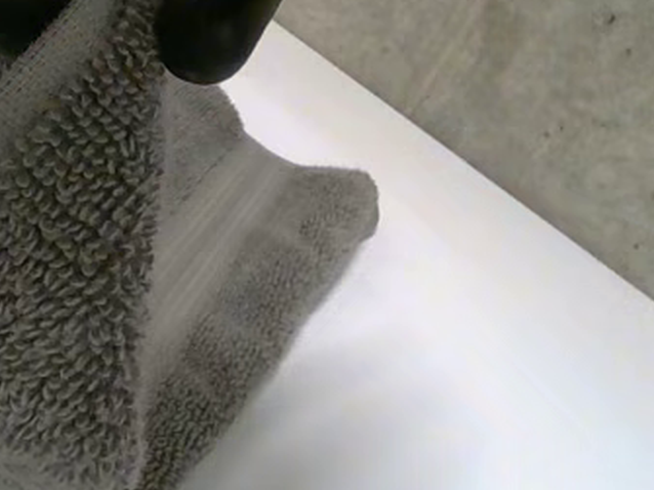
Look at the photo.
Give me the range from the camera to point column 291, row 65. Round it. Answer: 66 cm
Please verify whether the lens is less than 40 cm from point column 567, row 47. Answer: No
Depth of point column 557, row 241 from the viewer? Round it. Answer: 61 cm
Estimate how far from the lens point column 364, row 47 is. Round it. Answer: 70 cm
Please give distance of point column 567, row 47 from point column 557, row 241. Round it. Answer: 15 cm
